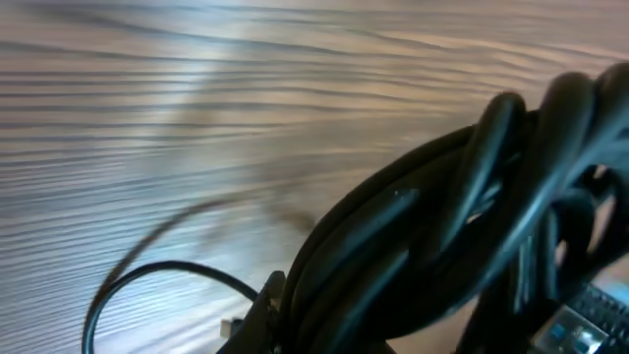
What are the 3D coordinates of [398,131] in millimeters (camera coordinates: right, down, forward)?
(58, -32, 222)

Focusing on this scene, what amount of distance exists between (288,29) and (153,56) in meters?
0.066

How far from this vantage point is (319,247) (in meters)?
0.080

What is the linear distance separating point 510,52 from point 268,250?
237mm

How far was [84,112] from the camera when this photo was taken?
13.5 cm

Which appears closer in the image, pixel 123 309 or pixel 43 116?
pixel 43 116

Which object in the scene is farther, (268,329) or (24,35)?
(24,35)

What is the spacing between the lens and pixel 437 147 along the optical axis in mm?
80

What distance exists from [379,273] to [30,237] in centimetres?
15.9

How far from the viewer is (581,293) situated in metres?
0.129

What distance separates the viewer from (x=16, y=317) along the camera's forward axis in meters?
0.151

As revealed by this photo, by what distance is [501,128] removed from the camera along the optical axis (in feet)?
0.234

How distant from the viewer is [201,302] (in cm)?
19.6

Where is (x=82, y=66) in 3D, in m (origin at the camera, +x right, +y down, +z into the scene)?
(-0.096, -0.046, 0.129)

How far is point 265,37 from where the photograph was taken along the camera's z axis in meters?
0.159

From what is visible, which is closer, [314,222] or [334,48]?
[334,48]

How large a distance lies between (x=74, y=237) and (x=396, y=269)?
154 mm
